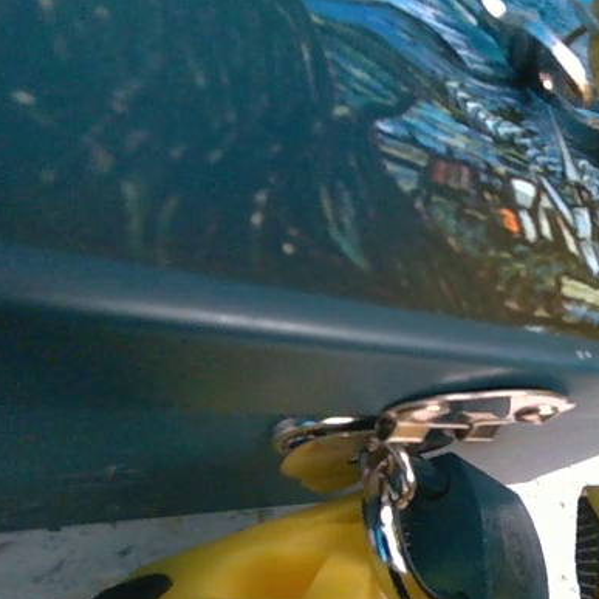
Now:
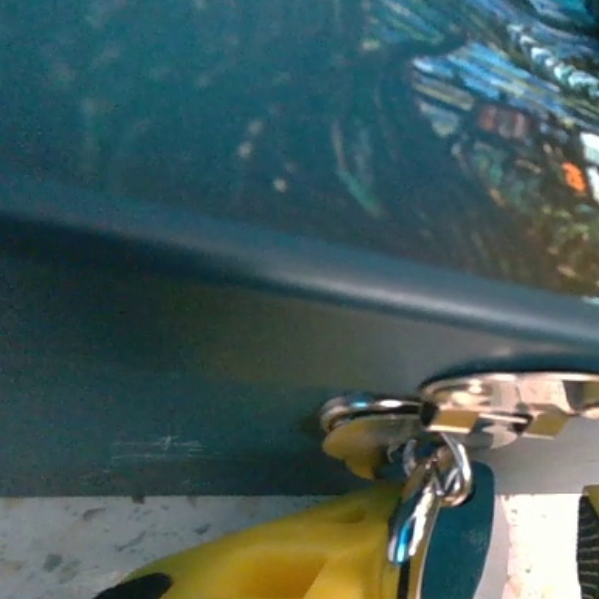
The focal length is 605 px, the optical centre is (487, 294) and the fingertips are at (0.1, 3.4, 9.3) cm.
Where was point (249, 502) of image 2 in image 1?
[172, 522]
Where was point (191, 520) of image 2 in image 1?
[112, 544]
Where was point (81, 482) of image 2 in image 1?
out of view
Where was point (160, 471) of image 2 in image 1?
[90, 499]
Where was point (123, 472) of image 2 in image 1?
[48, 502]
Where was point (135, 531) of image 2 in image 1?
[52, 560]
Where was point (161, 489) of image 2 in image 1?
[81, 518]
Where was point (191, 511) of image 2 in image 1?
[111, 536]
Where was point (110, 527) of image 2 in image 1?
[24, 558]
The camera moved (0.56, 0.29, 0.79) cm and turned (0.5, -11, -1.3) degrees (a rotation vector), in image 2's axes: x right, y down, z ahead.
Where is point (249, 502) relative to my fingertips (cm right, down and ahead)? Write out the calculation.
In image 1: (172, 522)
Lens distortion: small
Corrected for the turn = (172, 522) rotated by (-0.5, 11, 1.3) degrees = (302, 505)
Shift in x = 302 - 249 = 53 px
Pixels from centre = 302 - 487 = -185 px
Depth = (focal length · move right - pixels from centre · move ahead) / shift = (605 · 0.56 - (-185) · 0.79) / 53 = (338.8 - (-146.15)) / 53 = 484.95 / 53 = 9.2 cm
Right of the camera = (x - centre x) · depth / focal length = (249 - 487) · 9.2 / 605 = -3.6 cm
Down from the camera = (y - centre y) · depth / focal length = (502 - 294) · 9.2 / 605 = 3.2 cm
From the fingertips = (right, down, depth) - fingertips = (-3.6, 3.2, 9.2) - (0.1, 3.4, 9.3) = (-3.7, -0.2, -0.1) cm
Between the fingers? maybe
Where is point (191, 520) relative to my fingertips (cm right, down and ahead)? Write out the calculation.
In image 1: (112, 544)
Lens distortion: small
Corrected for the turn = (112, 544) rotated by (-0.5, 11, 1.3) degrees = (251, 520)
Shift in x = 251 - 191 = 60 px
Pixels from centre = 251 - 487 = -236 px
Depth = (focal length · move right - pixels from centre · move ahead) / shift = (605 · 0.56 - (-236) · 0.79) / 60 = (338.8 - (-186.44)) / 60 = 525.24 / 60 = 8.8 cm
Right of the camera = (x - centre x) · depth / focal length = (191 - 487) · 8.8 / 605 = -4.3 cm
Down from the camera = (y - centre y) · depth / focal length = (520 - 294) · 8.8 / 605 = 3.3 cm
From the fingertips = (right, down, depth) - fingertips = (-4.3, 3.3, 8.8) - (0.1, 3.4, 9.3) = (-4.4, -0.1, -0.5) cm
Between the fingers? maybe
